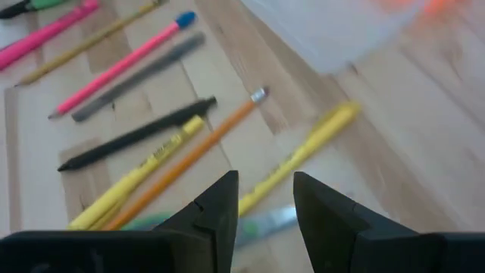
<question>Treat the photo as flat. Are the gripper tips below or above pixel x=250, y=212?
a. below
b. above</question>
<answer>b</answer>
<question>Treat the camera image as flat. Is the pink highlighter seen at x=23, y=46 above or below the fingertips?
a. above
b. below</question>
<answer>a</answer>
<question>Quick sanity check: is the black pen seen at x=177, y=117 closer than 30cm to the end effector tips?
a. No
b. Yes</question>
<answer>b</answer>
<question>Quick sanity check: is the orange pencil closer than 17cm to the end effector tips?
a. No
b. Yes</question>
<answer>b</answer>
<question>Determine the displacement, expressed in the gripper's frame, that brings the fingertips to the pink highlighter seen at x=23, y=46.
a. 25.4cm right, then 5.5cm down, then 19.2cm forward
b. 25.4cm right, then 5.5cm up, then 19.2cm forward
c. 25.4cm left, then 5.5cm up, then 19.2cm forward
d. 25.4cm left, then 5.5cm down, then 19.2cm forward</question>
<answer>c</answer>
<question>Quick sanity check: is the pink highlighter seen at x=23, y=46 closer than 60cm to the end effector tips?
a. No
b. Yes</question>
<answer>b</answer>
